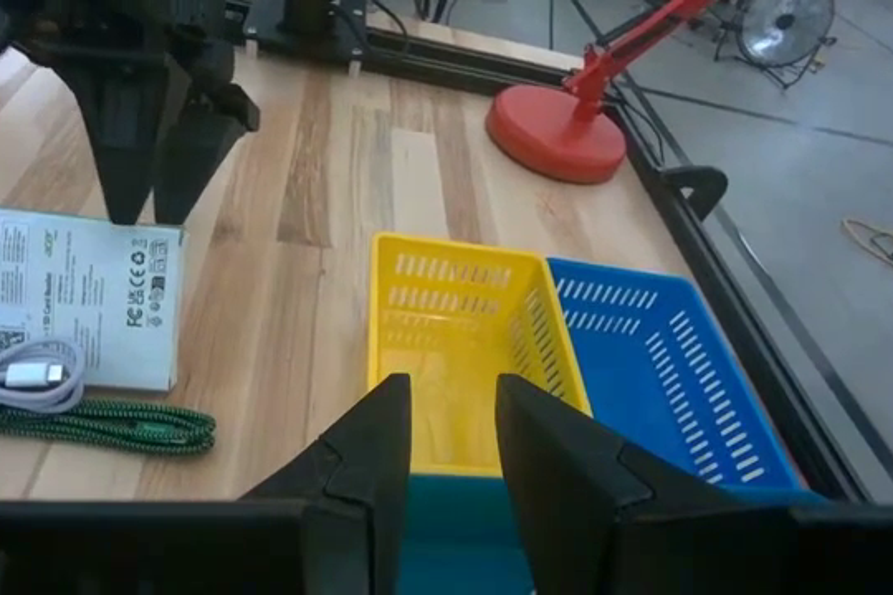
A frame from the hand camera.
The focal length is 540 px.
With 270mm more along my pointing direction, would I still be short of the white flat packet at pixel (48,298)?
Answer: no
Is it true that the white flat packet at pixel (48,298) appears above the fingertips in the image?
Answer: Yes.
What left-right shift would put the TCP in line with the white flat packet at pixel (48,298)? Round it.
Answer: It's 7in to the left.
